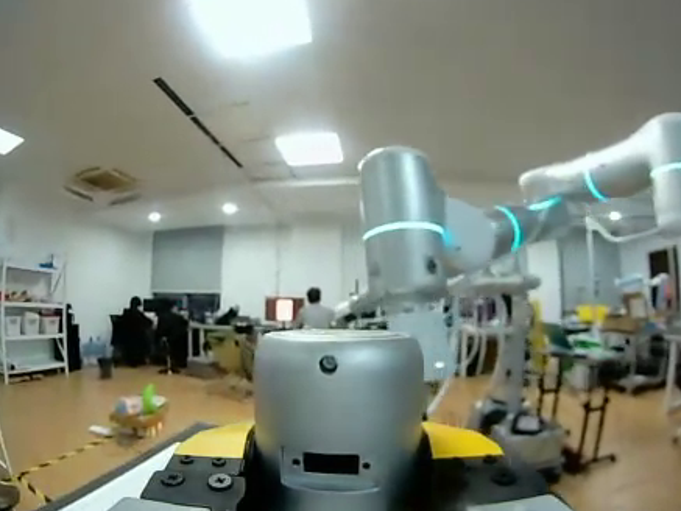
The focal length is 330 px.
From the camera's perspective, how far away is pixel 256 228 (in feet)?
16.973

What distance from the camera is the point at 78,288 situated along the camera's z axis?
3899 millimetres

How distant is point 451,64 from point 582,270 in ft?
11.541

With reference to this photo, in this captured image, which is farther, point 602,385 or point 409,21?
point 602,385

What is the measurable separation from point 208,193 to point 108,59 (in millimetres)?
2691

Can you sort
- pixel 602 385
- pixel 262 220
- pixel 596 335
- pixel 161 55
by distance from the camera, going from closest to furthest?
pixel 161 55 → pixel 602 385 → pixel 596 335 → pixel 262 220

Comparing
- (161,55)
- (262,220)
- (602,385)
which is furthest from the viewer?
(262,220)

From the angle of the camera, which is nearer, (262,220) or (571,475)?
(571,475)

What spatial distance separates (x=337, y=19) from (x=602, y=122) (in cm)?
240.8

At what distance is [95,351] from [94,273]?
49.06 inches

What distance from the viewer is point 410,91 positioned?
2.278 metres

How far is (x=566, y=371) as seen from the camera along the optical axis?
10.021ft

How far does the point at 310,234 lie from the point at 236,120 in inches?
101.95

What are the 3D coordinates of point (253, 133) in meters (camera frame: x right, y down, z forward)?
(-0.817, -1.164, 2.894)

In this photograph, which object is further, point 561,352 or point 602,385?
point 602,385

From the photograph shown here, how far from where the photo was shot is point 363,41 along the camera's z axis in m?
1.775

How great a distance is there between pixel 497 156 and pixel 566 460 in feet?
9.585

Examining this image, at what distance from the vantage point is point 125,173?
3335 millimetres

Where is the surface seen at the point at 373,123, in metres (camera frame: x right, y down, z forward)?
(0.288, -1.188, 2.797)

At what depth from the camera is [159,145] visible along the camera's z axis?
2.872 m

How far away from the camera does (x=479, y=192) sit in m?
4.042

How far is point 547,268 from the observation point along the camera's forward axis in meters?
3.895

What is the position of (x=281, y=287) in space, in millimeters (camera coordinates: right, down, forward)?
(-901, 481, 4958)
